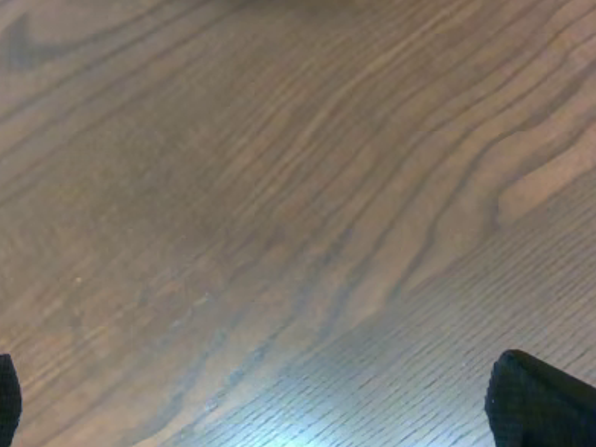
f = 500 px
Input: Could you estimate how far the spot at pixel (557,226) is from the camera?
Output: 11.8 inches.
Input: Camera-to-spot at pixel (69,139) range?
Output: 12.1 inches.
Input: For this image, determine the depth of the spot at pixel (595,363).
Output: 11.8 inches.
